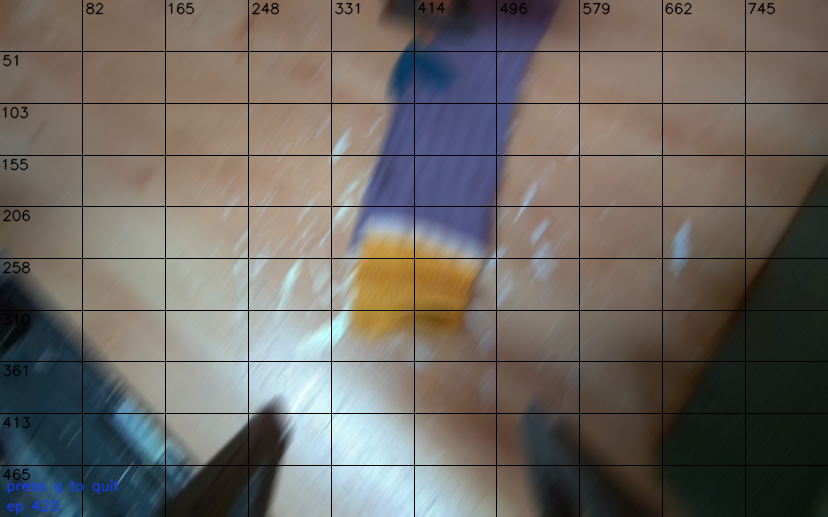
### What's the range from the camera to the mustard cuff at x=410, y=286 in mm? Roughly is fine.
188 millimetres

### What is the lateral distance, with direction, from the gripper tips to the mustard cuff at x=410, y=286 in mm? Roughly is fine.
5 millimetres to the right

